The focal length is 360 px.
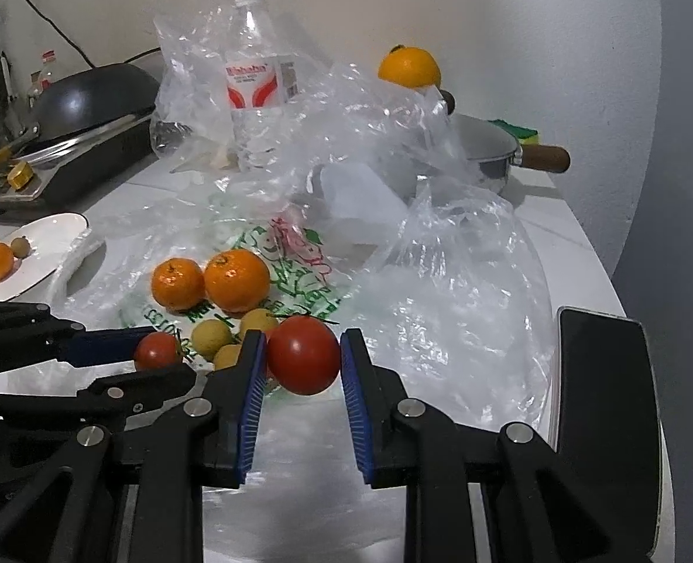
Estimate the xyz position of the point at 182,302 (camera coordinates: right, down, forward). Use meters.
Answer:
(-0.113, 0.016, 0.232)

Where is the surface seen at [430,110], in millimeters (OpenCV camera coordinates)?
(56, -107, 207)

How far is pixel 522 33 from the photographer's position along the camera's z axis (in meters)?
0.444

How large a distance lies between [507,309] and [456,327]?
0.038 meters

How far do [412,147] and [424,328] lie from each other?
0.374 ft

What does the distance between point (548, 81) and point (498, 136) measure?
0.312 meters

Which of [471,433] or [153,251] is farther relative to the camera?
[153,251]

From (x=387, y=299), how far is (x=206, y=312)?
5.09 inches

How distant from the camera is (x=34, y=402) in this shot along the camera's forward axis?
8.7 centimetres

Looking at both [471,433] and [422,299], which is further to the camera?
[422,299]

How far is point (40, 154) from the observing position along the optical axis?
1.224 feet

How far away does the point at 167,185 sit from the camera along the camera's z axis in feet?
1.432

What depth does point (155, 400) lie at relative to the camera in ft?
0.447

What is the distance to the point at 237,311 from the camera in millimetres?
235

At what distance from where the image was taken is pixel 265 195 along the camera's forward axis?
23.5 centimetres

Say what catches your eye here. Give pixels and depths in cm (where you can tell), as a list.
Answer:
- dark phone (600,418)
- orange (408,67): 43.7 cm
- wooden handle (536,158): 32.6 cm

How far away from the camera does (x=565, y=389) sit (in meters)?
0.168

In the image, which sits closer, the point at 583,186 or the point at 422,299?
the point at 422,299
